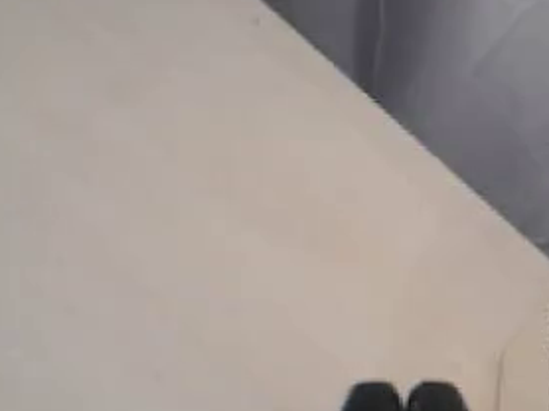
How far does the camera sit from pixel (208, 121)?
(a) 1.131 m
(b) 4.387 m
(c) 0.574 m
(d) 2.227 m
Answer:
c
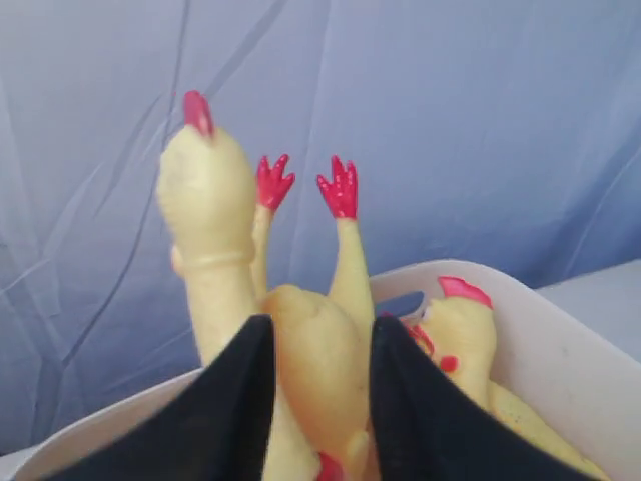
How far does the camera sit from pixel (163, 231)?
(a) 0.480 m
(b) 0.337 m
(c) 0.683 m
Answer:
a
